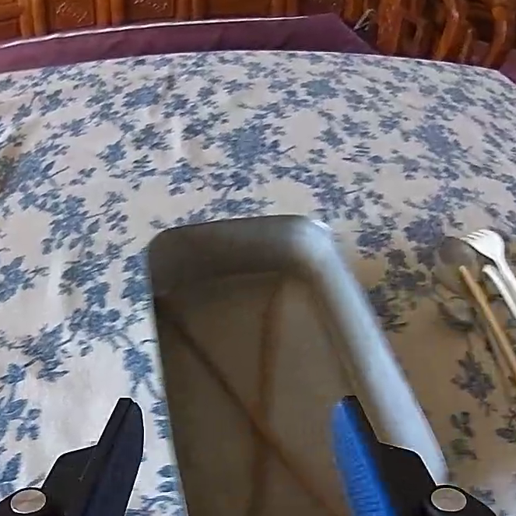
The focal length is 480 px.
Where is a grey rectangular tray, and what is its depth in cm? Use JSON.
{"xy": [365, 335], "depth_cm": 26.8}
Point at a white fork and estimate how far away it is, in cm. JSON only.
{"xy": [498, 258], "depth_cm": 34.3}
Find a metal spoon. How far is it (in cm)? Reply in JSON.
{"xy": [454, 250], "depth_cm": 36.1}
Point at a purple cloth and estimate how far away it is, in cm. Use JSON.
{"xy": [86, 48], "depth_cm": 98.3}
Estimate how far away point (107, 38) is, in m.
1.031
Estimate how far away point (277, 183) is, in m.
0.429
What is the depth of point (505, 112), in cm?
61.1
